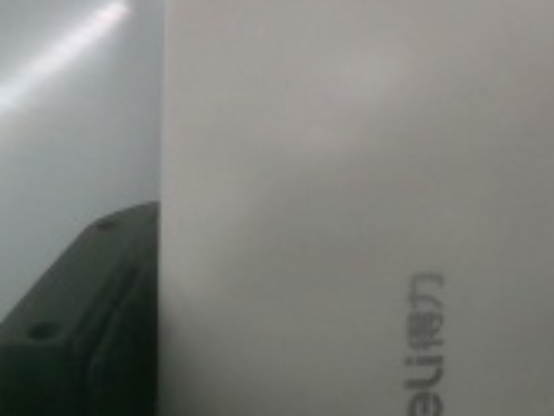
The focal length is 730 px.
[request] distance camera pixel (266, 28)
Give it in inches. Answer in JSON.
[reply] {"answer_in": 3.6}
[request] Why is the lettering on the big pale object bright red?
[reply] It isn't red; the lettering is grey.
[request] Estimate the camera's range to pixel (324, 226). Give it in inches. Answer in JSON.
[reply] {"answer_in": 3.5}
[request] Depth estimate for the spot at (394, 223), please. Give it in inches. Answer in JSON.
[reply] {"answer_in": 3.5}
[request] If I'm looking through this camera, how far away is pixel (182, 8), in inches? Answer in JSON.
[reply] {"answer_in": 3.6}
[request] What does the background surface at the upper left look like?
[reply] Smooth, pale grey, with a bright streak of light
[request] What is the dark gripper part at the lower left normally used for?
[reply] It is used for grasping and holding objects.
